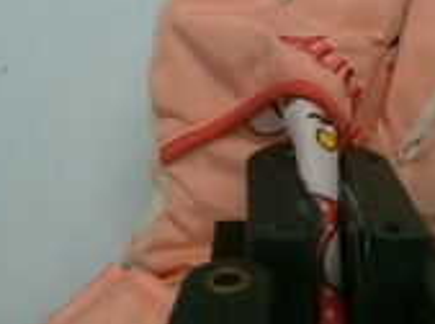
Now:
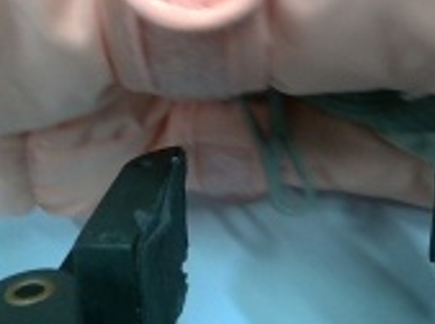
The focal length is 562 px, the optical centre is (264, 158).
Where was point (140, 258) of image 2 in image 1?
on the gripper
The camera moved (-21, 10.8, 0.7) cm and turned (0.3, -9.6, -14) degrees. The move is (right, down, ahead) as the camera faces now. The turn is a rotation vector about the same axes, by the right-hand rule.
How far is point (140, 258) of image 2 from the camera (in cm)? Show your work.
Match in image 1: it moves with the camera, so can't triangulate
Depth by eye ≈ 7.1 cm
